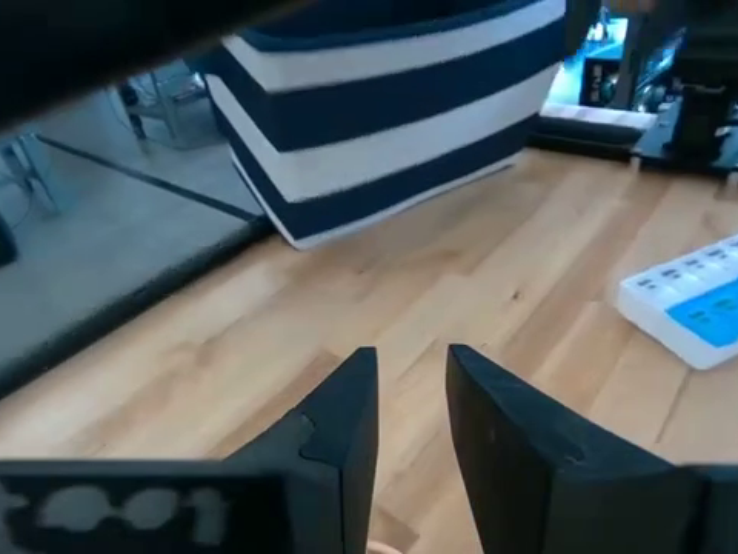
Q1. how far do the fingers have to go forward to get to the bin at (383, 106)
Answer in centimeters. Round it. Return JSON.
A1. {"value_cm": 35}

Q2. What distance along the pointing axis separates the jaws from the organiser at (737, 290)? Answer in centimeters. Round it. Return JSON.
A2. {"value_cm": 27}

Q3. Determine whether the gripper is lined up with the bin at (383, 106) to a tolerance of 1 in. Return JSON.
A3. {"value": false}

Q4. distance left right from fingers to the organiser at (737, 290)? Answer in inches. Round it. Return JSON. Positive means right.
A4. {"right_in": 11}

